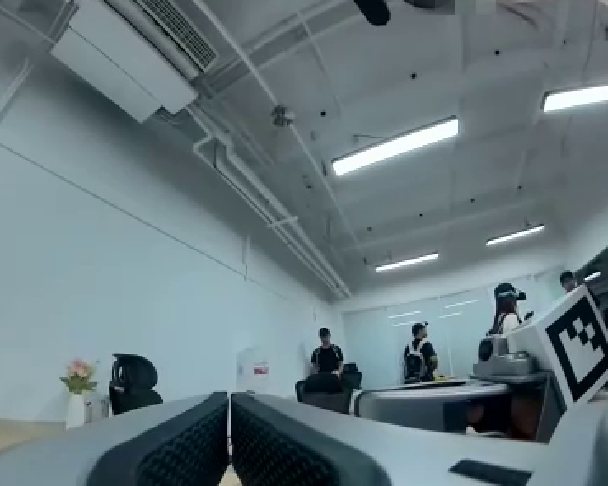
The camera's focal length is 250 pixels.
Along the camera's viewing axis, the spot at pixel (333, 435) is 0.06 meters out.
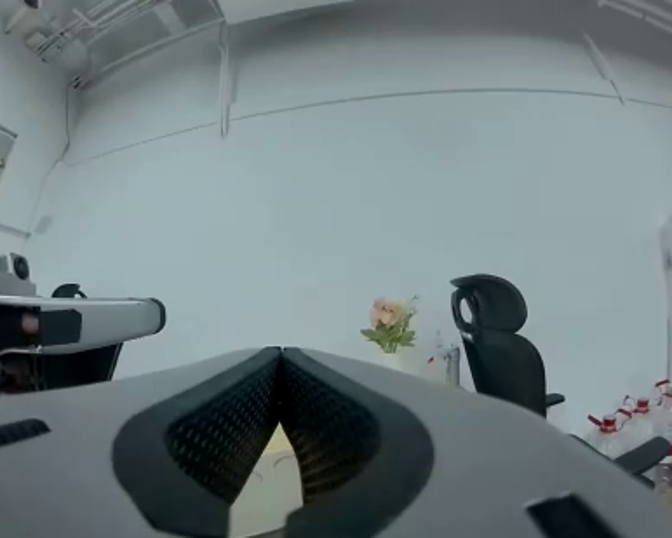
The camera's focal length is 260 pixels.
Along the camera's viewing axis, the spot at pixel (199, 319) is 1.19 meters out.
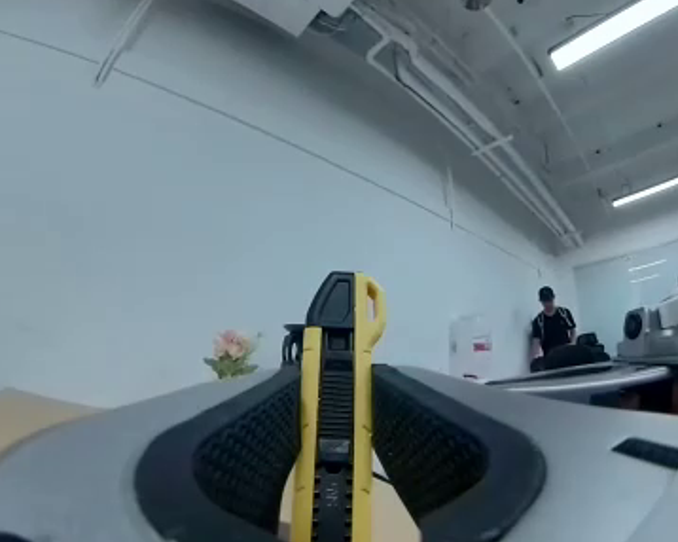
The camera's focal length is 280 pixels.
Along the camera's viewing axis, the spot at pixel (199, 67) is 1.22 meters out.
